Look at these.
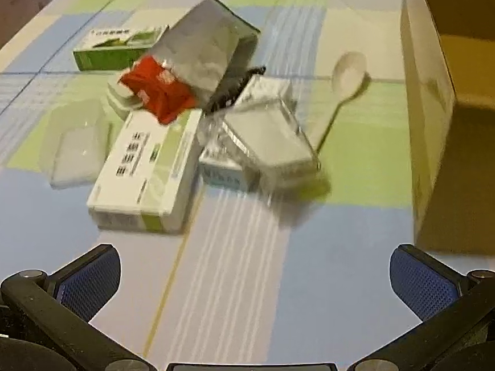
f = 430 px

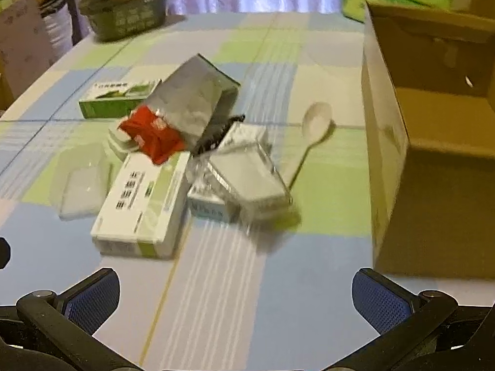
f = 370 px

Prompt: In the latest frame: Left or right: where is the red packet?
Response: left

